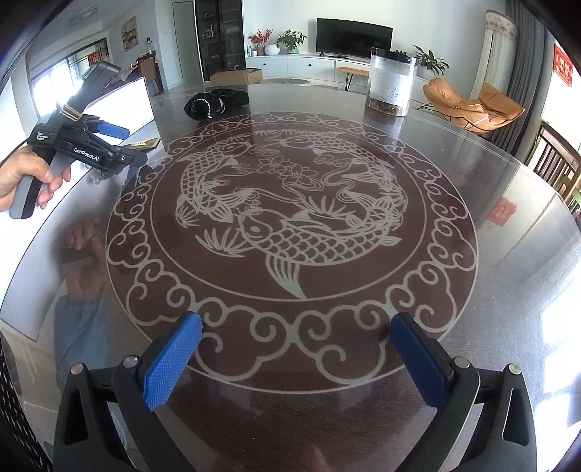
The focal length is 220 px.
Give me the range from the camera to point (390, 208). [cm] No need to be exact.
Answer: around 17 cm
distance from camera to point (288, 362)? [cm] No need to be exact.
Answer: around 10 cm
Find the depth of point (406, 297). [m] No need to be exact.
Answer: around 0.12 m
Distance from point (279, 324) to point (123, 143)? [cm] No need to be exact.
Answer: around 42 cm
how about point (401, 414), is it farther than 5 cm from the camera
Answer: yep
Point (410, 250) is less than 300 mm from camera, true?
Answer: yep
